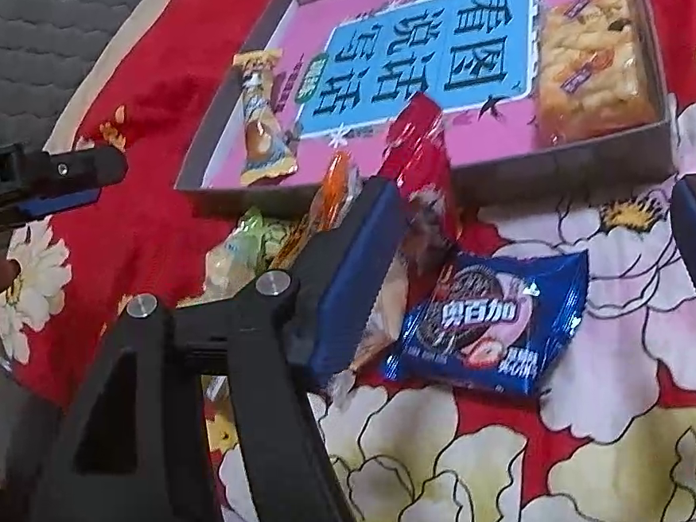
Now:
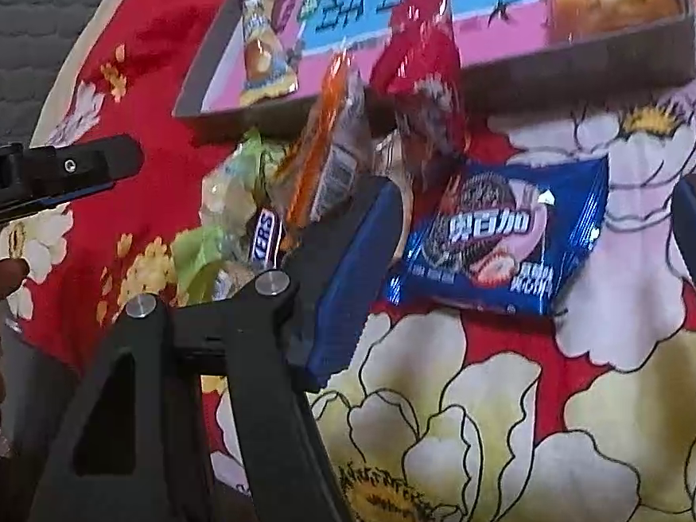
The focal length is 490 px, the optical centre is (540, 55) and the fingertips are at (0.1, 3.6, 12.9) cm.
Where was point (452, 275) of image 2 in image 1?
[444, 357]
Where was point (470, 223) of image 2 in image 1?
[461, 310]
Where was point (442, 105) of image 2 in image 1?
[436, 210]
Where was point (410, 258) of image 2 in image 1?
[405, 339]
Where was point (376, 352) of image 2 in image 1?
[374, 421]
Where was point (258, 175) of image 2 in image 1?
[260, 253]
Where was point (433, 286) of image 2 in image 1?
[427, 366]
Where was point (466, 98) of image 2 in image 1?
[457, 195]
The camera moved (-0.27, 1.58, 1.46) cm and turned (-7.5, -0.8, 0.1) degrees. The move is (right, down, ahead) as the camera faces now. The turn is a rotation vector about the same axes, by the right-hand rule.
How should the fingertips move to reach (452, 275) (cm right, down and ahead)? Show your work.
Same point in image 1: (444, 357)
Lens distortion: too large to triangulate
Depth by eye ≈ 15.6 cm
Right of the camera ≈ -3.1 cm
Down from the camera ≈ 7.6 cm
Offset = (right, down, depth) - fingertips = (-3.1, 7.6, 15.6) - (0.1, 3.6, 12.9) = (-3.2, 4.0, 2.7) cm
Is that point where the fingertips would close? no
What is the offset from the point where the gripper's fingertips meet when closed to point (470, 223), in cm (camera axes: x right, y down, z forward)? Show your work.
Same point in image 1: (461, 310)
Lens distortion: too large to triangulate
Depth by eye ≈ 16.7 cm
Right of the camera ≈ -2.5 cm
Down from the camera ≈ 6.0 cm
Offset = (right, down, depth) - fingertips = (-2.5, 6.0, 16.7) - (0.1, 3.6, 12.9) = (-2.6, 2.4, 3.8) cm
Is that point where the fingertips would close? no
